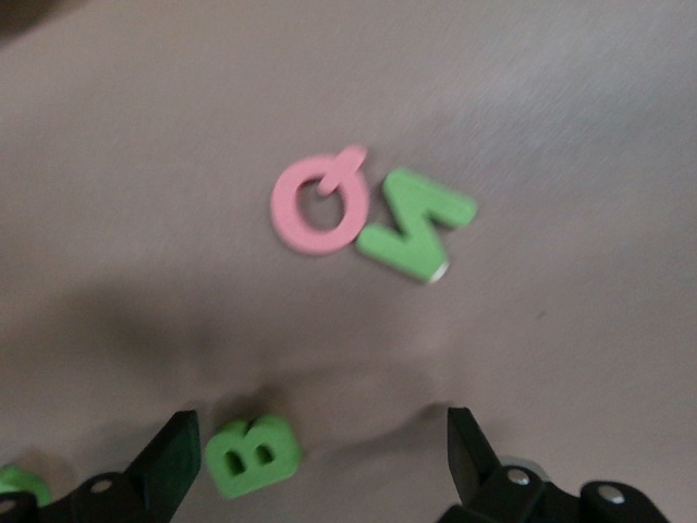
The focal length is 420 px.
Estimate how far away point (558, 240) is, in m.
0.145
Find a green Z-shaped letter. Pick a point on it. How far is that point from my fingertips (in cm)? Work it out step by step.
Where the fingertips would meet: pixel (323, 416), depth: about 16.4 cm
Green Z-shaped letter: pixel (419, 202), depth: about 14.0 cm
Ahead = object depth - fingertip depth = 14.0 - 16.4 = -2.4 cm
Right of the fingertips: about 3.4 cm
Down from the fingertips: about -8.0 cm
Straight-line distance = sqrt(ahead^2 + right^2 + down^2) = sqrt((-2.4)^2 + 3.4^2 + (-8.0)^2) = 9.0 cm
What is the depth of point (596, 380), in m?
0.149
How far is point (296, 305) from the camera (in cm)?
15.4
